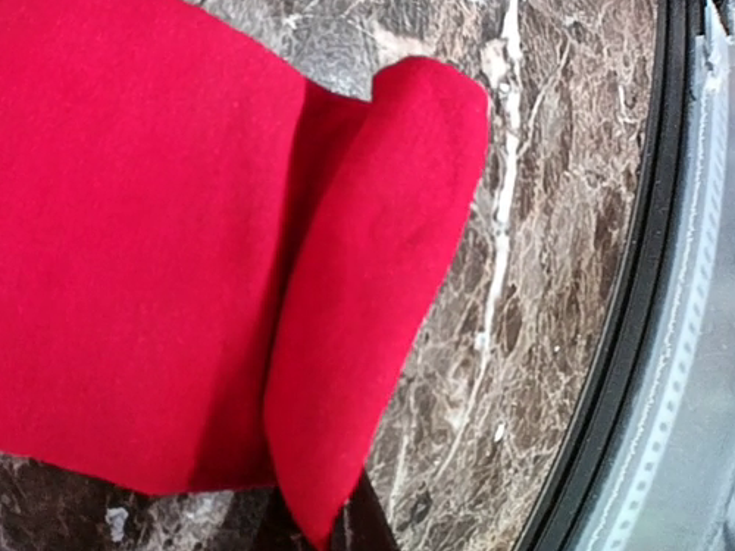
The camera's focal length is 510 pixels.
The lateral offset of the red sock at <152, 262> from the gripper fingertips is 2.6 centimetres to the left.
Pointing the TCP at the red sock at <152, 262> means moving it in the image up.
